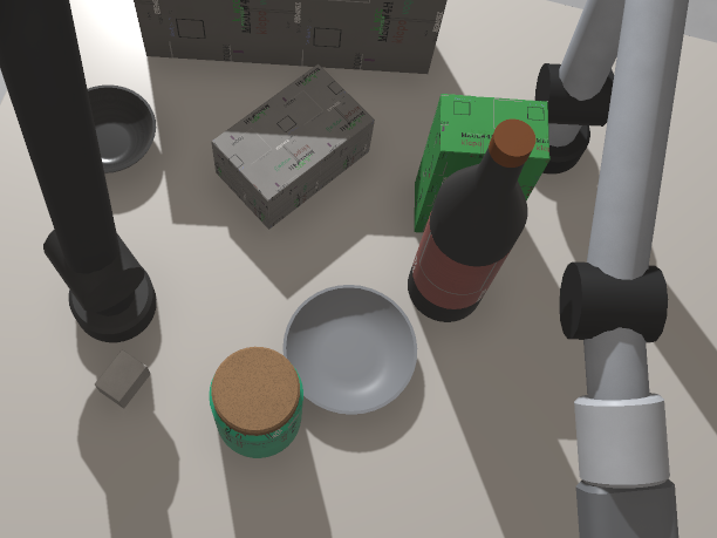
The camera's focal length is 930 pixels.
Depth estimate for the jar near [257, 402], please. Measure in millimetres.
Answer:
767
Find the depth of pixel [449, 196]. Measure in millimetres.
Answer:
742
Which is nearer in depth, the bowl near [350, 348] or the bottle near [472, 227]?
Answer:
bottle
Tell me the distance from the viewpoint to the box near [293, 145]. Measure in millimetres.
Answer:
902
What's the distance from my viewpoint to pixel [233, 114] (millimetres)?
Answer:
987
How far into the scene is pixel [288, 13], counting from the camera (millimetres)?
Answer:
929
